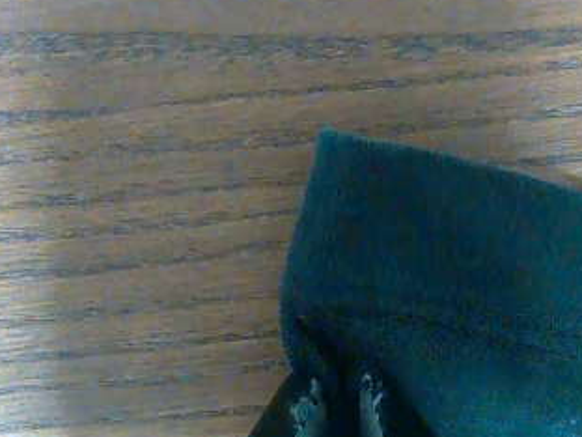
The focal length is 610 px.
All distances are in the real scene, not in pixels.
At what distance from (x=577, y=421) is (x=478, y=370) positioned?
18 mm

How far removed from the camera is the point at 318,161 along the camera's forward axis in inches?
3.66

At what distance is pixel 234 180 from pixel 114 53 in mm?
26

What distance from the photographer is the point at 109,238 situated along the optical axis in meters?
0.097

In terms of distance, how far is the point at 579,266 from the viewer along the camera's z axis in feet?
0.296

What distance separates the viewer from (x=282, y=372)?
9.8 cm

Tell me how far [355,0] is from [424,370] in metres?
0.058

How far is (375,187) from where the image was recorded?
0.301 feet

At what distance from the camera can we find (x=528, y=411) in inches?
3.75

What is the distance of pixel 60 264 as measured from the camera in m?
0.099

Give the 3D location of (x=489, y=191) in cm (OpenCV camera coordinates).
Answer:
(3.0, -0.4, 9.0)

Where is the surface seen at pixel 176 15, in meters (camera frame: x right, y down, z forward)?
(-0.017, -0.031, 0.092)

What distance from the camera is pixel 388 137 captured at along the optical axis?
92 millimetres

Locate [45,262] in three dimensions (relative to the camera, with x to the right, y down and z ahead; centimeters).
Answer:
(-3.8, 0.7, 9.9)

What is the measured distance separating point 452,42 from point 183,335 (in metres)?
0.062

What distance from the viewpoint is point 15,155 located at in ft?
0.318

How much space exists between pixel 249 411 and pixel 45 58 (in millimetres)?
63

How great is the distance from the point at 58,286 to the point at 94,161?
2.1 centimetres
